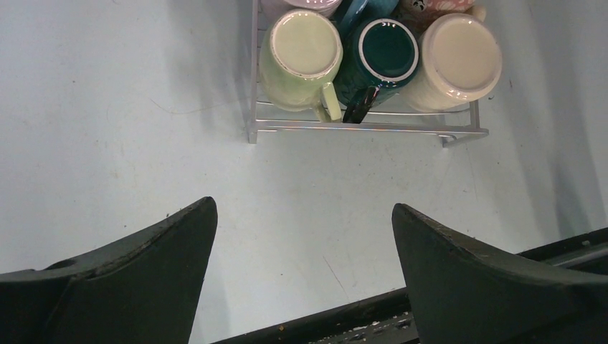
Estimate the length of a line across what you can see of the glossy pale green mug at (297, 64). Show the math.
True size ~ 8.5 cm
Edge pixels: (259, 64), (339, 65)
Size in pixels = sqrt((339 - 259)**2 + (65 - 64)**2) = 80 px
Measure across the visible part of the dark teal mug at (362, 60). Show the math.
True size ~ 7.8 cm
Edge pixels: (345, 40), (392, 94)
Size in pixels = sqrt((392 - 345)**2 + (94 - 40)**2) = 72 px
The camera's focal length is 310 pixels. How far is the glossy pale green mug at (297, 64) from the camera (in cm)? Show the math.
Depth = focal length * true size / size in pixels = 310 * 8.5 / 80 = 32.9 cm
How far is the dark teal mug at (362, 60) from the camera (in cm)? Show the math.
Depth = focal length * true size / size in pixels = 310 * 7.8 / 72 = 33.6 cm
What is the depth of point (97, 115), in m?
0.390
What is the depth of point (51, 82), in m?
0.384
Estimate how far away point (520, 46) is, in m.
0.515
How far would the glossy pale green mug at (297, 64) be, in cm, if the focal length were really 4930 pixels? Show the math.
Depth = focal length * true size / size in pixels = 4930 * 8.5 / 80 = 523.8 cm
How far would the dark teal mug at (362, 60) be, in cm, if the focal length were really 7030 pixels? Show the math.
Depth = focal length * true size / size in pixels = 7030 * 7.8 / 72 = 761.6 cm
